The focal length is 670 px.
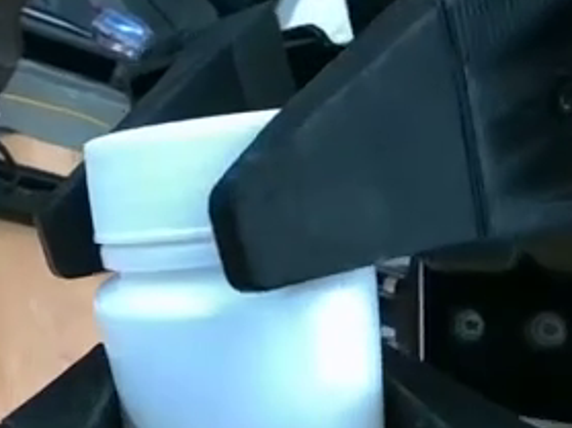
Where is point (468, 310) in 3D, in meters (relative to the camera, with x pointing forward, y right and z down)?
(0.162, 0.041, 0.023)

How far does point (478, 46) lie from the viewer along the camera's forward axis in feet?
0.299

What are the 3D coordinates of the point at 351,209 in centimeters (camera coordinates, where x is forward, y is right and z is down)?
(8.1, 0.7, 0.0)

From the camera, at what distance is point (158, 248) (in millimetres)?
80

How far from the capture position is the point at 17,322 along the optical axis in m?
0.456

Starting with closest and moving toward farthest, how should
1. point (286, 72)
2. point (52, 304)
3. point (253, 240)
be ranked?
point (253, 240), point (286, 72), point (52, 304)

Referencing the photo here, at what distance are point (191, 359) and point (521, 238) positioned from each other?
50 mm

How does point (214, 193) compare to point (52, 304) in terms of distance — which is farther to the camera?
point (52, 304)

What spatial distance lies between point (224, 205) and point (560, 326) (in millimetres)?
104

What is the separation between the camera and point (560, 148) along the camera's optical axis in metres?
0.105

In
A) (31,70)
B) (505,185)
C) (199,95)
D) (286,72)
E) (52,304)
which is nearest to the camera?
(505,185)

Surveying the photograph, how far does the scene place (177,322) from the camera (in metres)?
0.078

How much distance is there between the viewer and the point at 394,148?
3.31 inches

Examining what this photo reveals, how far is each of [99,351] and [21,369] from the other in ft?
1.205

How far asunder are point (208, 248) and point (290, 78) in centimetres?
8.4

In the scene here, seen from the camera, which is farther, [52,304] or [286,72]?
[52,304]

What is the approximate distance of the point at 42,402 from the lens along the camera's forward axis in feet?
0.249

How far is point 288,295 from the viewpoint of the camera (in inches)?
3.12

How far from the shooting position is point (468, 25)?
89 millimetres

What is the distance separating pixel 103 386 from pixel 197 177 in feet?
0.100

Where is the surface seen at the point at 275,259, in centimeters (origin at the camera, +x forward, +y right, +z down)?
(7.5, -0.1, 0.5)

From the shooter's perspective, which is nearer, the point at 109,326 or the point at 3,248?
the point at 109,326
